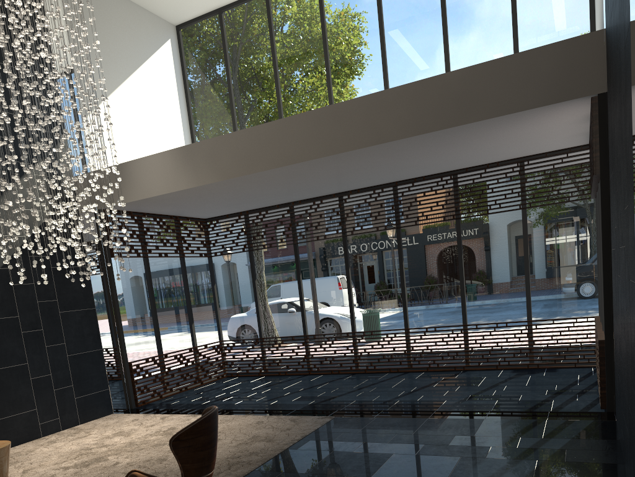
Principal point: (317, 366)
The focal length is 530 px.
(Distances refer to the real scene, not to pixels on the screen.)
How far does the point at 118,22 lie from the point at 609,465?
336 inches

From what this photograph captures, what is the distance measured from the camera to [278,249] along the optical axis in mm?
8814

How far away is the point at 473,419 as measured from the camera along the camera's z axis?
523 cm

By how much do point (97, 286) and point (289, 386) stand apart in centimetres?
303

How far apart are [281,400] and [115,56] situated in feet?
18.0

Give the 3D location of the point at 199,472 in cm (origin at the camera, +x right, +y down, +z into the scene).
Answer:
(-56, 50, 252)

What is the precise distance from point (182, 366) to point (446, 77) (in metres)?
5.66

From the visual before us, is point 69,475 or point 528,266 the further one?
point 528,266

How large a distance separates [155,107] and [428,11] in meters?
4.26

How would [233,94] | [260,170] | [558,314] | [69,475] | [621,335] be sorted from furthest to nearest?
1. [233,94]
2. [558,314]
3. [260,170]
4. [69,475]
5. [621,335]

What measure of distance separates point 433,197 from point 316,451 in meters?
4.47

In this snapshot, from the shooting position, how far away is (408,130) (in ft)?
17.4

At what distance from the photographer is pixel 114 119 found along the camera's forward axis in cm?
764

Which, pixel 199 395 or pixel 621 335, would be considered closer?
pixel 621 335

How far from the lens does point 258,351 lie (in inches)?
365

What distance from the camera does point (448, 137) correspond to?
5.51 meters

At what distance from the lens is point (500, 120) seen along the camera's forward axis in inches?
200

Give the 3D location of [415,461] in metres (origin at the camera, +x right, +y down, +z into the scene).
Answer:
(0.78, 0.75, 4.23)

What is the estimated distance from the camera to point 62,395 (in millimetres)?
6761

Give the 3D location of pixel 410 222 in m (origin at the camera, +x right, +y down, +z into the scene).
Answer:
(1.35, -2.09, 7.74)

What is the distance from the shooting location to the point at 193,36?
8789 millimetres

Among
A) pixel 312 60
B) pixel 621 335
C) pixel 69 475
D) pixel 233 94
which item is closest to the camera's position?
pixel 621 335

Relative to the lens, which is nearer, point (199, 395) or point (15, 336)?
point (15, 336)
